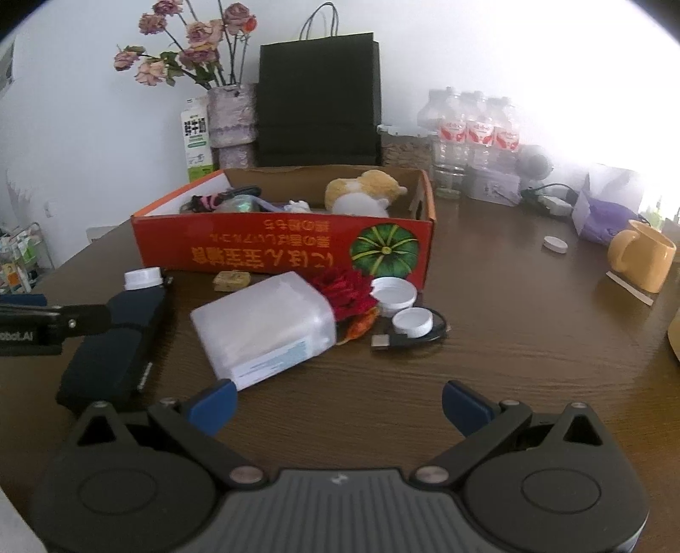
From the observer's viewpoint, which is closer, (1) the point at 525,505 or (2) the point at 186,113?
(1) the point at 525,505

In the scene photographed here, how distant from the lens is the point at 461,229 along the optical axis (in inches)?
16.60

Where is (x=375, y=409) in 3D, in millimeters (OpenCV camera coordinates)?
(22, 63, 189)

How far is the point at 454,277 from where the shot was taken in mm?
315

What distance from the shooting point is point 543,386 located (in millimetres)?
193

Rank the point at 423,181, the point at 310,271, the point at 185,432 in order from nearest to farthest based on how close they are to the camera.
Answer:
the point at 185,432
the point at 310,271
the point at 423,181

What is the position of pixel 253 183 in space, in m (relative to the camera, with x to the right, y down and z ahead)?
(-0.144, -0.204, 0.484)

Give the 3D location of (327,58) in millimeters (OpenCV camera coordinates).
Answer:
(-27, -492, 483)

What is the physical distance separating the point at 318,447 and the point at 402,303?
0.433ft

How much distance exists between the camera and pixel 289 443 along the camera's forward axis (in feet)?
0.555

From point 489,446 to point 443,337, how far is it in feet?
0.596

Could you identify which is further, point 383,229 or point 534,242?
point 534,242

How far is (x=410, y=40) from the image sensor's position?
0.498 m

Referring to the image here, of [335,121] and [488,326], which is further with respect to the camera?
[335,121]

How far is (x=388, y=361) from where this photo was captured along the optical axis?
0.221 m

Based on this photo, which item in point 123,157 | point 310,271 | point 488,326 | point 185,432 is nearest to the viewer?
point 185,432

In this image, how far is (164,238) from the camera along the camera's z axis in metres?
0.304

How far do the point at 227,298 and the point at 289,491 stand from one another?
18.0 centimetres

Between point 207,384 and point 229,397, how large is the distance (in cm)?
10.1

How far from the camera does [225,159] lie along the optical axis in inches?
25.86

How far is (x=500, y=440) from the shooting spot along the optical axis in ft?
0.215

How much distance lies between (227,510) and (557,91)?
849 millimetres

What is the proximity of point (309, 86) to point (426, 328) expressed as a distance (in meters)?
0.562
